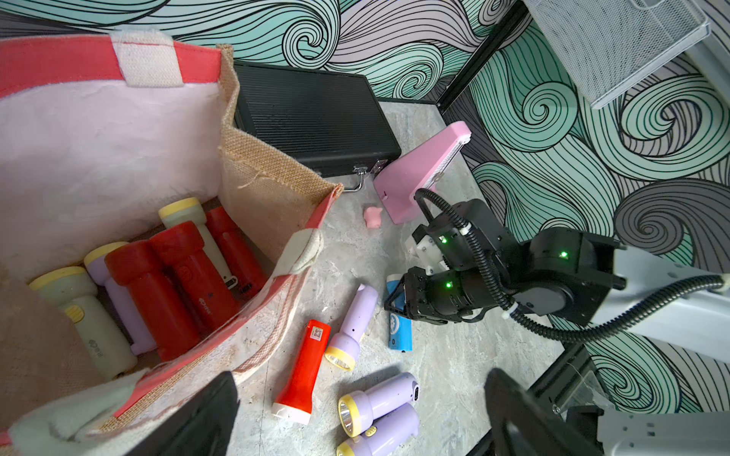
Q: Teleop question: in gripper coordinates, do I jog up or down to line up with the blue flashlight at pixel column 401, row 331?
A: Down.
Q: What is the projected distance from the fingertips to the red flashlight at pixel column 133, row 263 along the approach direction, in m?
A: 0.16 m.
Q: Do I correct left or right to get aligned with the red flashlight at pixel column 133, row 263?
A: Left.
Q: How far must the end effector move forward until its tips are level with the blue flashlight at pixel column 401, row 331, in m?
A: 0.24 m.
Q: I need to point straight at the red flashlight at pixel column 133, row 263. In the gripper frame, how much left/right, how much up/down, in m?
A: Left: 0.23 m; down: 0.06 m.
